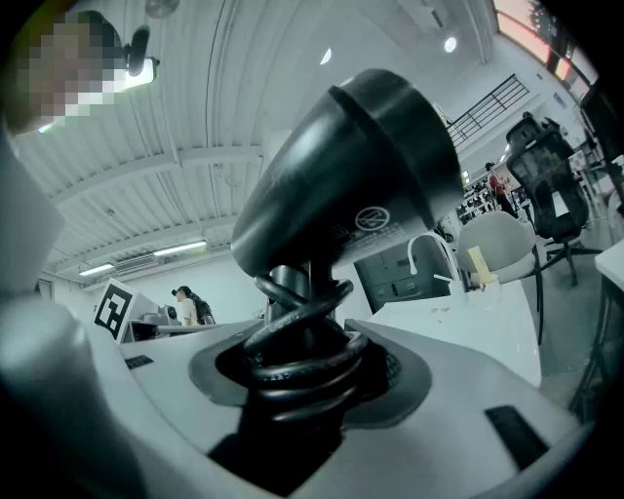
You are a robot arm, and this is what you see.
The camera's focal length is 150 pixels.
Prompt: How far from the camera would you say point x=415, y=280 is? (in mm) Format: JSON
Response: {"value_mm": 792}

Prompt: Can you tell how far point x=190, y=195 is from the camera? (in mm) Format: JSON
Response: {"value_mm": 2030}

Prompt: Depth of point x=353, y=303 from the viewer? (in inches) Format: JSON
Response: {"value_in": 39.8}

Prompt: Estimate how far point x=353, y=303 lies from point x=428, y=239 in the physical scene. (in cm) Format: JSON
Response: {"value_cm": 67.8}

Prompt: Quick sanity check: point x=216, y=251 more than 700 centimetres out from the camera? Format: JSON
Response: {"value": false}

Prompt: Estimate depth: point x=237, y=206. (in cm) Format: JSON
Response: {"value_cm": 293.6}

